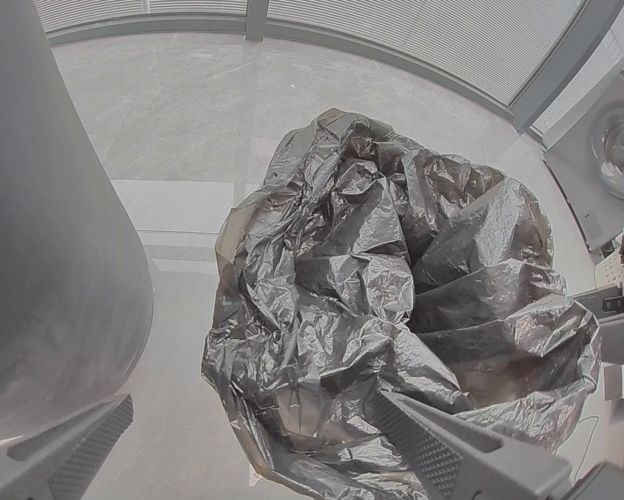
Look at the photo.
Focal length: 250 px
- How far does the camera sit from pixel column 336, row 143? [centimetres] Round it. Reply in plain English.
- Along the camera's viewing axis, pixel column 336, row 143 is 16 centimetres out.
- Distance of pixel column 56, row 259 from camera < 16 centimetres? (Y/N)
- Y
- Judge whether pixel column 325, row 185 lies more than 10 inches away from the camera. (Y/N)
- N
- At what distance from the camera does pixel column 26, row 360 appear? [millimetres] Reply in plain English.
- Pixel column 26, row 360 appears at a camera distance of 70 millimetres.
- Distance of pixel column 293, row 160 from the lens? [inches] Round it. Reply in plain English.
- In this image, the depth of pixel column 293, row 160 is roughly 6 inches.
